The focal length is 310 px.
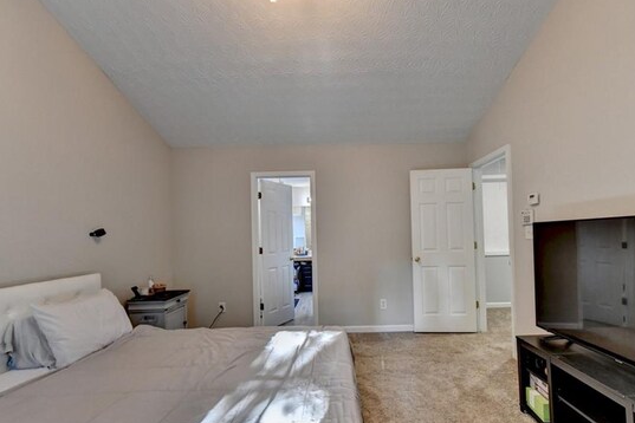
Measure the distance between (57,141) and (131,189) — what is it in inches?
34.6

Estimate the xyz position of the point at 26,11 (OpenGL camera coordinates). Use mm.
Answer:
(-1973, 1356, -2182)

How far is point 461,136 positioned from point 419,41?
5.09ft

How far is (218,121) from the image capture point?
3501 mm

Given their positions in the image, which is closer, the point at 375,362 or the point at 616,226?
the point at 616,226

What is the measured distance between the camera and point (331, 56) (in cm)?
273

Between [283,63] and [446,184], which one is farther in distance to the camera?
[446,184]

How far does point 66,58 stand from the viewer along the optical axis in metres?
2.47

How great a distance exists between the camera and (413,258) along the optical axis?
143 inches

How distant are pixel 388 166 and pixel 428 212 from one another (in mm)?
755

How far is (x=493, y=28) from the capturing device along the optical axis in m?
2.45

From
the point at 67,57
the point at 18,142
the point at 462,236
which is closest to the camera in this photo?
the point at 18,142

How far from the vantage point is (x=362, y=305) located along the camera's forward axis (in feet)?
12.3

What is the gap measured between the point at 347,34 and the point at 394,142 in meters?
1.58

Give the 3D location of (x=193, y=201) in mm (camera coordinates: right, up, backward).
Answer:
(-1568, 119, -3923)

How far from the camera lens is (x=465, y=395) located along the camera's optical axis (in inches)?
85.8

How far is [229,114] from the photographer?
3397 millimetres

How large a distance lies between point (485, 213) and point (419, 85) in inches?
110

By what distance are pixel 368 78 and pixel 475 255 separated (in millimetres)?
2353

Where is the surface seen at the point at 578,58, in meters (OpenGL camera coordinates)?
(1.73, 1.01, -2.05)

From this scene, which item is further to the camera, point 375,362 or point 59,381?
point 375,362

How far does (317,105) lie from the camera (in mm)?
3290

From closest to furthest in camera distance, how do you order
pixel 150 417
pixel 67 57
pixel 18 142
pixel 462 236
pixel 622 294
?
1. pixel 150 417
2. pixel 622 294
3. pixel 18 142
4. pixel 67 57
5. pixel 462 236
